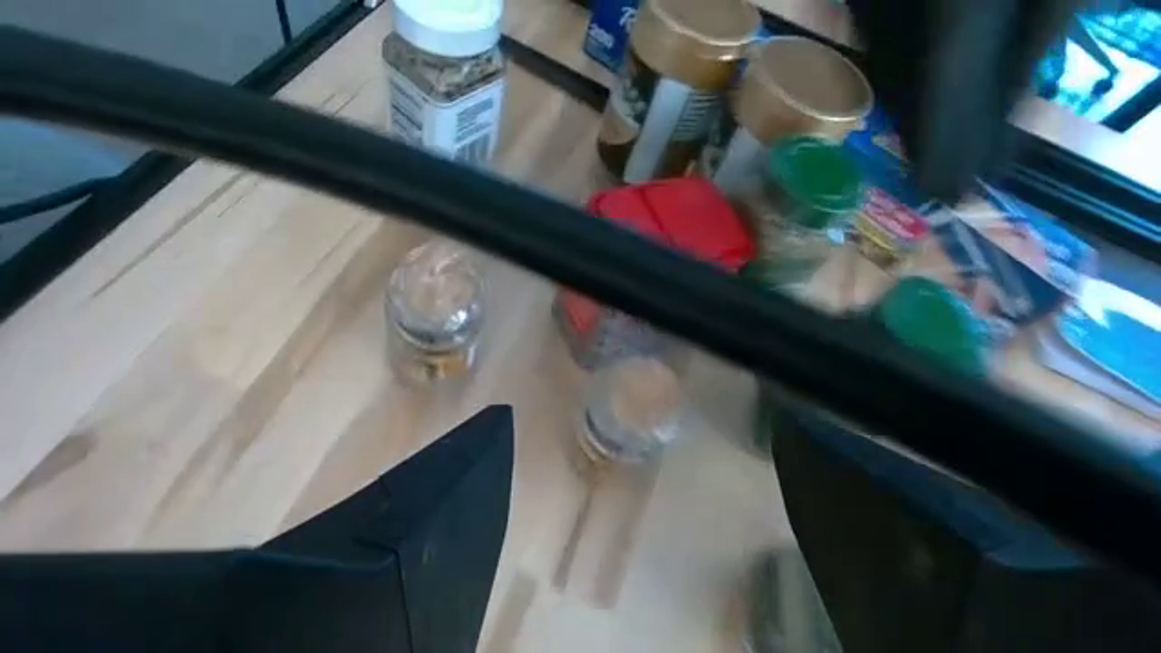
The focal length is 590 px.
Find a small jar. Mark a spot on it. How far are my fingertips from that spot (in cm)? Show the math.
Where the fingertips would meet: at (649, 429), depth ≈ 10.9 cm
Small jar: at (438, 283), depth ≈ 22.6 cm
Ahead = object depth - fingertip depth = 22.6 - 10.9 = 11.7 cm
Right of the fingertips ≈ -7.0 cm
Down from the fingertips ≈ -3.6 cm
Distance = √(ahead² + right² + down²) = √(11.7² + (-7.0)² + (-3.6)²) = 14.1 cm
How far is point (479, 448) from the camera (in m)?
0.084
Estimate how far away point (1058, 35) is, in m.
0.127
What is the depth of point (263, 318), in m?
0.265
